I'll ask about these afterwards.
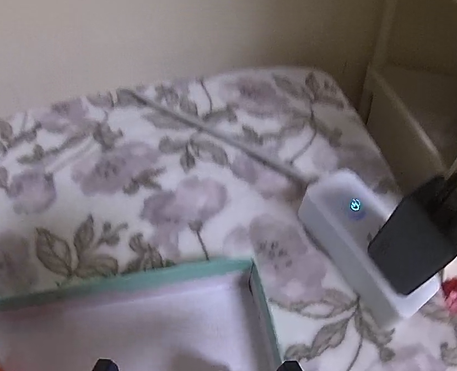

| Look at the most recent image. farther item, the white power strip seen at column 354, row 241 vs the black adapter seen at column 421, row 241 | the white power strip |
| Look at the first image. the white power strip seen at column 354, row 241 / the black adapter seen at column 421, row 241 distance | 6cm |
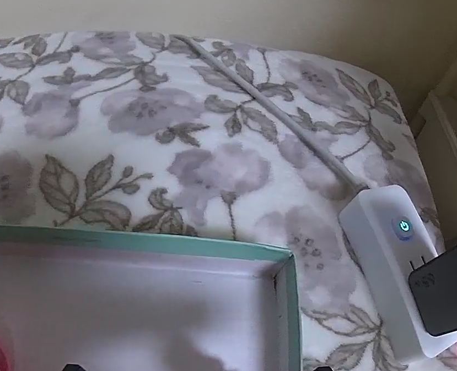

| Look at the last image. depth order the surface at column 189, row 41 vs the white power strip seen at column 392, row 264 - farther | the surface at column 189, row 41 |
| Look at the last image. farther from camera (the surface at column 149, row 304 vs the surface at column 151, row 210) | the surface at column 151, row 210 |
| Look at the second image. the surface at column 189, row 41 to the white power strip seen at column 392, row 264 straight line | 27cm |
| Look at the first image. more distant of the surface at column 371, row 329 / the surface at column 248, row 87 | the surface at column 248, row 87 |
